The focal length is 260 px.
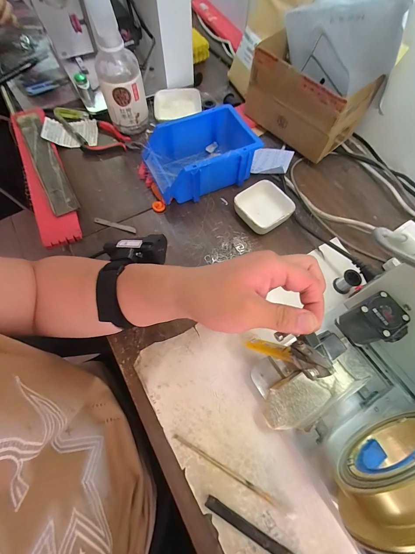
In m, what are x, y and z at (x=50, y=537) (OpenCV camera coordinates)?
(-0.137, 0.226, 0.229)

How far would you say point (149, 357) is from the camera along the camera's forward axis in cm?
36.4

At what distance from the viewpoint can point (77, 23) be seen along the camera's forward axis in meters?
0.46

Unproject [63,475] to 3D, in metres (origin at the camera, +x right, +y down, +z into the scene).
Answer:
(-0.145, 0.200, 0.265)

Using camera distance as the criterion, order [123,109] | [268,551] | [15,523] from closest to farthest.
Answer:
[15,523], [268,551], [123,109]

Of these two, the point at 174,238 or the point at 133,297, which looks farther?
the point at 174,238

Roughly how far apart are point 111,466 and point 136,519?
0.07 metres

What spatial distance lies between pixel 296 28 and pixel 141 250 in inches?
19.02

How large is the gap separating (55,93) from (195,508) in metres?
0.82

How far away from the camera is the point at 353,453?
22.6 centimetres

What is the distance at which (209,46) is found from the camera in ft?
2.27

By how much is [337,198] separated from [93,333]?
0.48m

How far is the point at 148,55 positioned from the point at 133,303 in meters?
0.60

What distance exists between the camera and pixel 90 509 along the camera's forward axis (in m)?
0.27

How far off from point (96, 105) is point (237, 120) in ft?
1.03

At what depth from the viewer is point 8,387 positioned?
0.24 metres

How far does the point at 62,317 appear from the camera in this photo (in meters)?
0.30

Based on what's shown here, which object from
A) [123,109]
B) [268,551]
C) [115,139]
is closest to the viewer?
[268,551]

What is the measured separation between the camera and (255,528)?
292 millimetres

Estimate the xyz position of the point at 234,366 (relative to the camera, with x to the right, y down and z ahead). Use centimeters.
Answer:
(3.8, 12.3, 36.4)

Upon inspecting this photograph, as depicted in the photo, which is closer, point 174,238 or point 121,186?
point 174,238

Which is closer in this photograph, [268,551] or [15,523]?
[15,523]

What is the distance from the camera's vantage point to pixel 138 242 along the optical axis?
333mm
